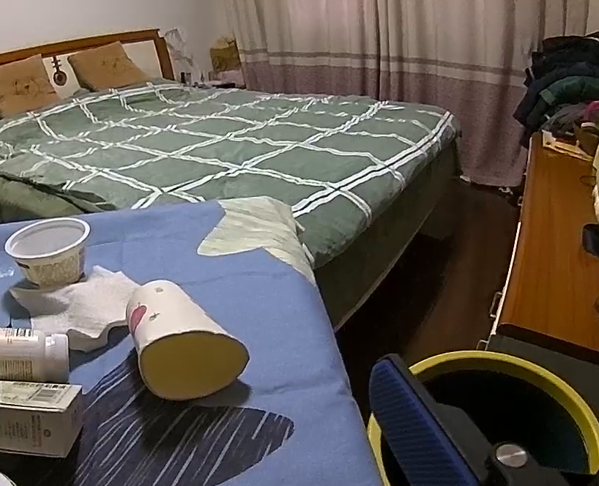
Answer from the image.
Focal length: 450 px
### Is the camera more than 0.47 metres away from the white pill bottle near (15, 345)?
No

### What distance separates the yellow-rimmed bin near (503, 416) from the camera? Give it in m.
0.412 metres

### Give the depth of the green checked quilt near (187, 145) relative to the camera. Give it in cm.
163.4 centimetres

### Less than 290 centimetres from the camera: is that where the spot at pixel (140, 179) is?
Yes

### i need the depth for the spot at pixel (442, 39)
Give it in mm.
2665 millimetres

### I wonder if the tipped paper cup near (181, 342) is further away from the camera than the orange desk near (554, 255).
No

